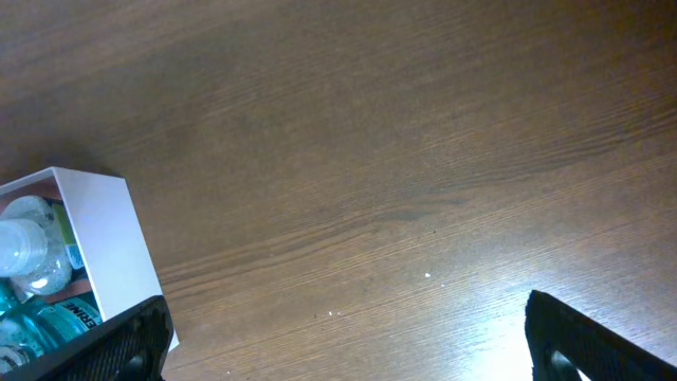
find the forward offset of the bottle seen at <36, 264> from the fingertips along the gripper's pointing direction
Answer: 5.4 inches
How far must I translate sideways so my jaws align with the bottle seen at <36, 264>?
Answer: 8.9 inches left
